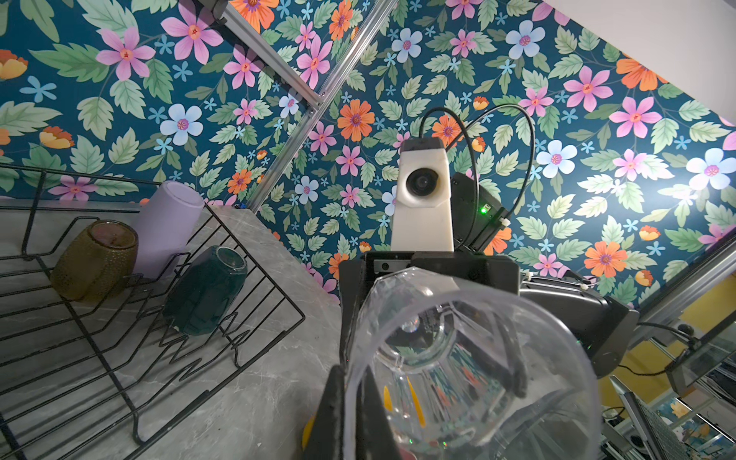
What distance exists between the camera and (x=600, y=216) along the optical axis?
647mm

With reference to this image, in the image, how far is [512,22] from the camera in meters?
0.671

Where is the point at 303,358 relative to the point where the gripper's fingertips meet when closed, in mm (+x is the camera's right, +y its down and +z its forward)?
(-103, 194, 441)

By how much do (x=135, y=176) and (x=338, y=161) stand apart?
1.686 feet

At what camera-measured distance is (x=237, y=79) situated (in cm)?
56.4

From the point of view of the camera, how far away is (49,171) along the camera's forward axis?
40.6cm

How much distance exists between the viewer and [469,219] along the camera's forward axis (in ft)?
0.850

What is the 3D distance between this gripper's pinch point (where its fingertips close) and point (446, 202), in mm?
148

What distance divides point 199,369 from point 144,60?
0.463m

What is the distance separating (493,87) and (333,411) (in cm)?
84.4

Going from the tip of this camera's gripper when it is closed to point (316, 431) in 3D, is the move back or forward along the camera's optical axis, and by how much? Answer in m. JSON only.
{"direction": "back", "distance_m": 0.032}

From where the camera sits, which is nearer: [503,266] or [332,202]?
[503,266]

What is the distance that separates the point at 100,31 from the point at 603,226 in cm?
105.6

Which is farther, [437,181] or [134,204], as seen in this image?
[134,204]

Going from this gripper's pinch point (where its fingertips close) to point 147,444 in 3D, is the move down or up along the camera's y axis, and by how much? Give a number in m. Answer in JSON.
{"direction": "down", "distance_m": 0.161}

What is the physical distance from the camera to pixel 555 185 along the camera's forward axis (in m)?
0.669

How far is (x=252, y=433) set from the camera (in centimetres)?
36.4

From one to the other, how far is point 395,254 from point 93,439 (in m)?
0.351

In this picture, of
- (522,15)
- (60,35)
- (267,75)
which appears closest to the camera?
(60,35)

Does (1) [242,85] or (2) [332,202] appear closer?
(1) [242,85]

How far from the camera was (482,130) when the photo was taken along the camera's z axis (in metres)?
0.710

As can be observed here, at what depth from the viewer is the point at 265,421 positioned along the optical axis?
388 mm

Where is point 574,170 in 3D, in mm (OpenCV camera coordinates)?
(566, -150, 656)

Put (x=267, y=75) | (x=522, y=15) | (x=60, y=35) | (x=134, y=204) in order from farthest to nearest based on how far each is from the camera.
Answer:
(x=522, y=15) → (x=267, y=75) → (x=134, y=204) → (x=60, y=35)

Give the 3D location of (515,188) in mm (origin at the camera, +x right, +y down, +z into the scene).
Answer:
(441, -112, 696)

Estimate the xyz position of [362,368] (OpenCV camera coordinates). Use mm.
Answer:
(3, 38, 77)

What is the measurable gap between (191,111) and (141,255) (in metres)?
0.310
